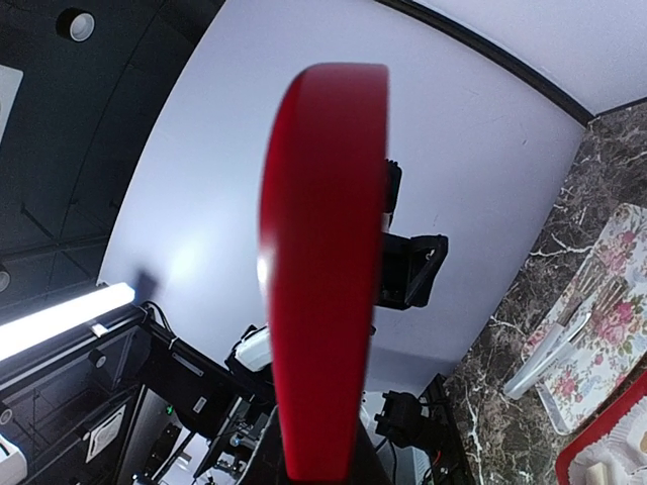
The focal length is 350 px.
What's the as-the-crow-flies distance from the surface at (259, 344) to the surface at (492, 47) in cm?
79.9 centimeters
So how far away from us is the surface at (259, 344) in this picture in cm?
56.9 centimeters
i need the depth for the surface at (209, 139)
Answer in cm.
77.0 centimeters
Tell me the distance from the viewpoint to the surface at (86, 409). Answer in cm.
398.0 centimeters
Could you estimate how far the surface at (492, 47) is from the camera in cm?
63.4 centimeters
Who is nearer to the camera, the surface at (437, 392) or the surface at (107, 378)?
The surface at (437, 392)
